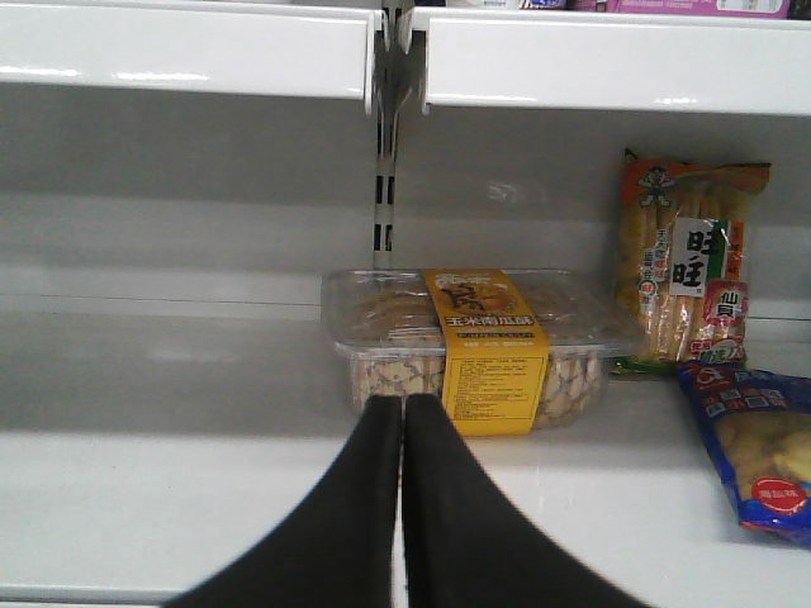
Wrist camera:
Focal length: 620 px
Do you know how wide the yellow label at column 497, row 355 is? In reality, the yellow label at column 497, row 355 is 0.073 m wide.
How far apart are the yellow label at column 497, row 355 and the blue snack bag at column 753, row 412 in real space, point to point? The straight-line distance between the yellow label at column 497, row 355 and the blue snack bag at column 753, row 412 is 0.201 m.
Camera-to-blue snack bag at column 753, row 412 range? In this image, the depth of the blue snack bag at column 753, row 412 is roughly 0.465 m.
